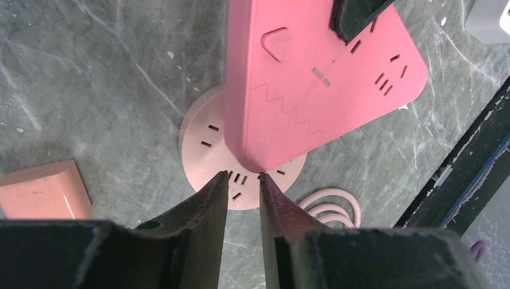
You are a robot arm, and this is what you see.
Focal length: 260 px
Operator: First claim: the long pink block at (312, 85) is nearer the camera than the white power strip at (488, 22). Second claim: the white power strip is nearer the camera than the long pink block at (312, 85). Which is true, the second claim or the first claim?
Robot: The first claim
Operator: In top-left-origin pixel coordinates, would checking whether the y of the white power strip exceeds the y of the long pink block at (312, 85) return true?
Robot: No
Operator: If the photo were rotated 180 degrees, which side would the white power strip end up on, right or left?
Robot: Left
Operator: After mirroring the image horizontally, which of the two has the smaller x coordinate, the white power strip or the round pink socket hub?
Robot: The white power strip
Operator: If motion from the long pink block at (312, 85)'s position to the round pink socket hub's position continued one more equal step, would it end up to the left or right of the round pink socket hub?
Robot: Left
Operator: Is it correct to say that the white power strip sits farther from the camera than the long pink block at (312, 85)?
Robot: Yes
